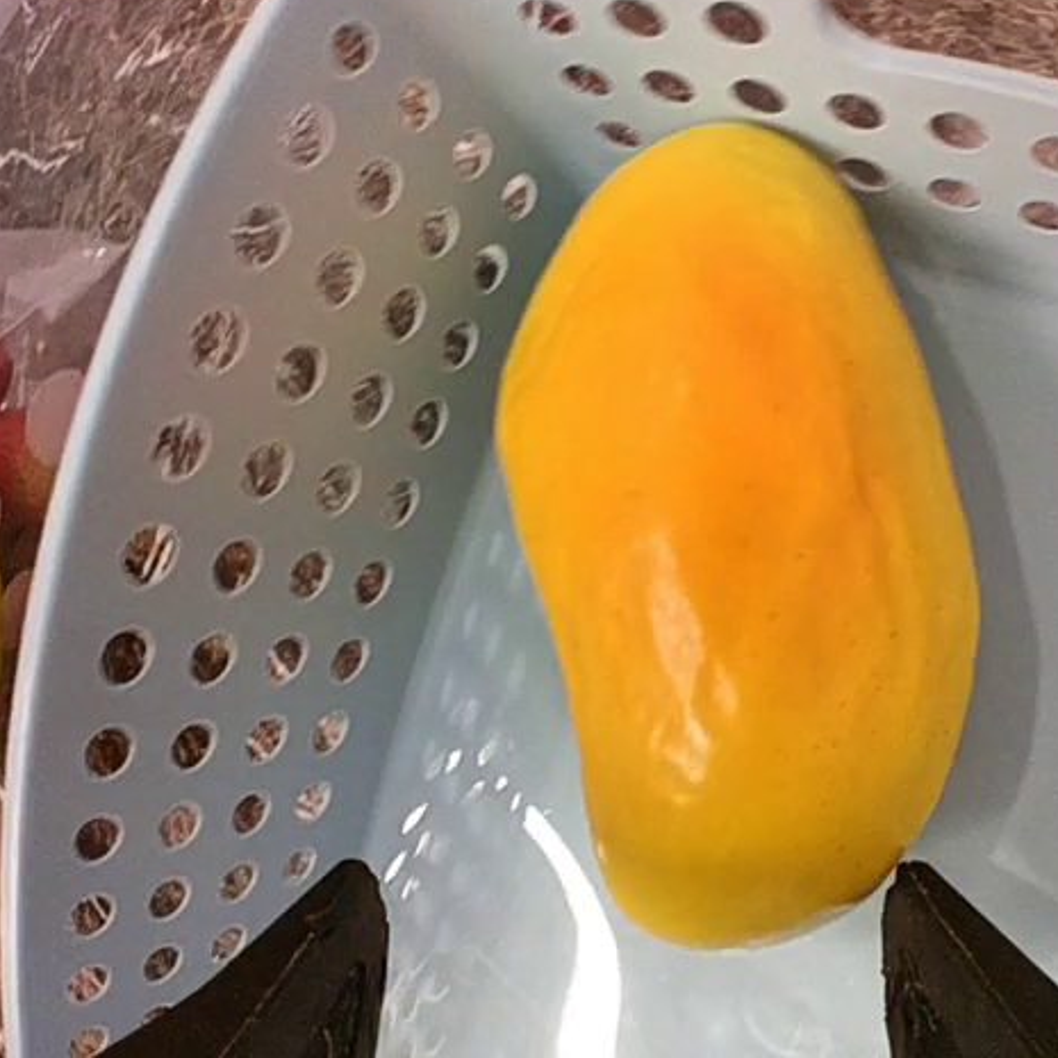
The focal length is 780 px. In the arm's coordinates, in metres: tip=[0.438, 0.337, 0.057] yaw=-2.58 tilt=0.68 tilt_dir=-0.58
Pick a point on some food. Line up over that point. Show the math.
Food: at (722, 442)
Where the gripper would land: (634, 909)
Gap right in the image: about 0.016 m
Gap up in the image: about 0.056 m
Image right, in the arm's axes = (cos(yaw), sin(yaw)) = (cos(-2.58), sin(-2.58)) = (-0.846, -0.533)
Image up, in the arm's axes = (-sin(yaw), cos(yaw)) = (0.533, -0.846)
Move = gap right * image right + gap up * image up = 0.016 * (-0.846, -0.533) + 0.056 * (0.533, -0.846) = (0.016, -0.056) m
New position = tip + move = (0.438, 0.337) + (0.016, -0.056) = (0.454, 0.281) m
Length of the move = sqrt(0.016^2 + (-0.056)^2) = 0.058 m
Already lined up (within 0.02 m)? 0.058 >= 0.02, so no
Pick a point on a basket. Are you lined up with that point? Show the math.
Basket: at (292, 670)
Where the gripper would land: (634, 909)
Gap right in the image: about -0.062 m
Gap up in the image: about 0.029 m
Image right, in the arm's axes = (cos(yaw), sin(yaw)) = (cos(-2.58), sin(-2.58)) = (-0.846, -0.533)
Image up, in the arm's axes = (-sin(yaw), cos(yaw)) = (0.533, -0.846)
Move = gap right * image right + gap up * image up = -0.062 * (-0.846, -0.533) + 0.029 * (0.533, -0.846) = (0.068, 0.009) m
New position = tip + move = (0.438, 0.337) + (0.068, 0.009) = (0.506, 0.346) m
Length of the move = sqrt(0.068^2 + 0.009^2) = 0.069 m
Lined up (within 0.02 m)? 0.069 >= 0.02, so no
